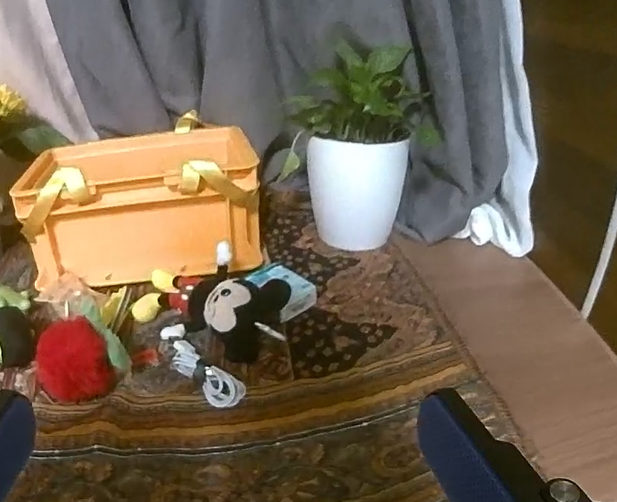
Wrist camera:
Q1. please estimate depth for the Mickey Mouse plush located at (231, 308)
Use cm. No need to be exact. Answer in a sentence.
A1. In this image, the depth of the Mickey Mouse plush located at (231, 308) is roughly 44 centimeters.

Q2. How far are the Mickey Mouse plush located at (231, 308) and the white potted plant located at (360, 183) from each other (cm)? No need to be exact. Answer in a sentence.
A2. A string stretched from the Mickey Mouse plush located at (231, 308) to the white potted plant located at (360, 183) would measure 24 centimeters.

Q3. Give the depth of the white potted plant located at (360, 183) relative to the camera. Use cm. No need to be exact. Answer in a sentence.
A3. The camera is separated from the white potted plant located at (360, 183) by 58 centimeters.

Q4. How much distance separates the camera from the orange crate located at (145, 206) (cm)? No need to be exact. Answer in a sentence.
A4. From the look of it, the orange crate located at (145, 206) is 51 centimeters from the camera.

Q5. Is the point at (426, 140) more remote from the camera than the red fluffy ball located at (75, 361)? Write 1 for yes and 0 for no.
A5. 1

